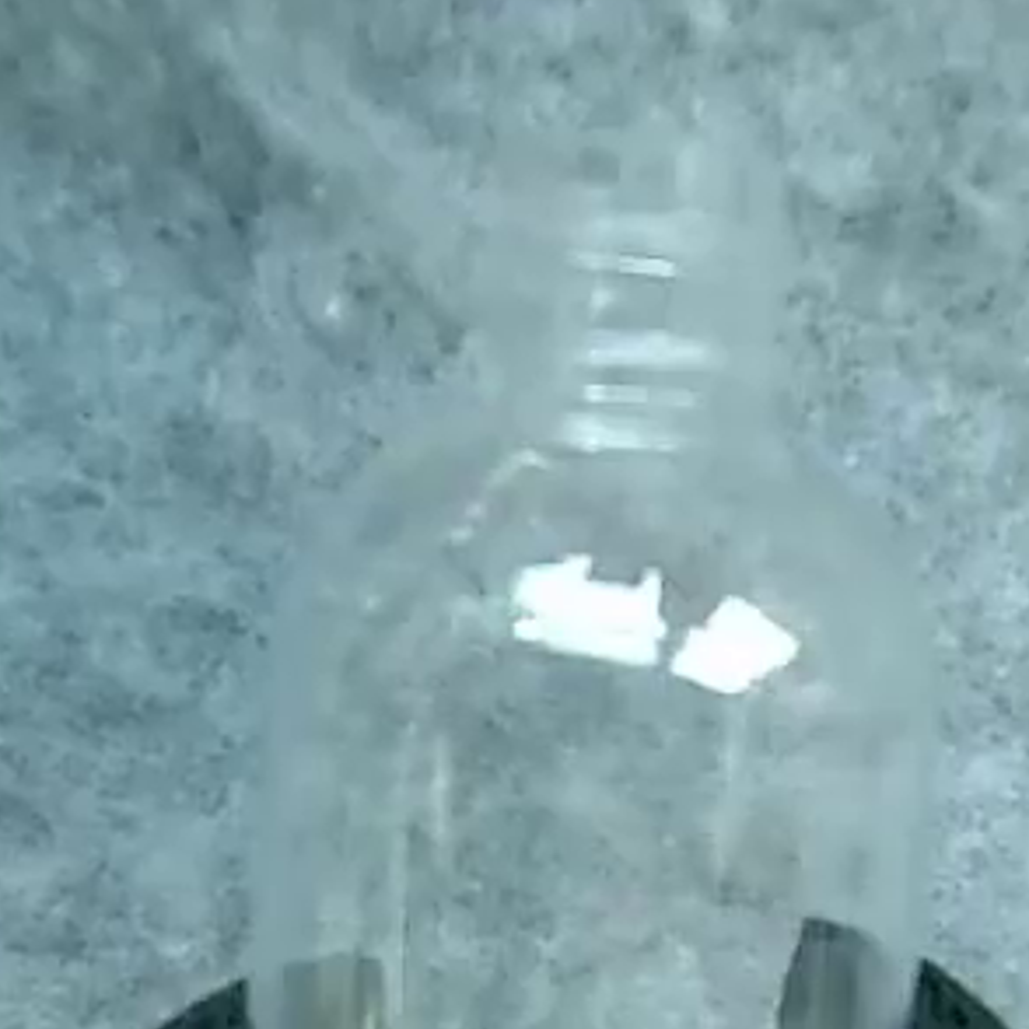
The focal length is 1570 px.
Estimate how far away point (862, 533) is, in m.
0.138
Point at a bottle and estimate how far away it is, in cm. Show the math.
Pixel: (586, 929)
Endpoints: (266, 819), (920, 843)
Size in the image = √((920 - 266)² + (843 - 819)²) = 654 px
Actual size ≈ 5.8 cm
Depth = focal length · actual size / size in the image = 1570 · 5.8 / 654 = 13.9 cm
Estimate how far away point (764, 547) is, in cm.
13.1
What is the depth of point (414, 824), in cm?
12.9
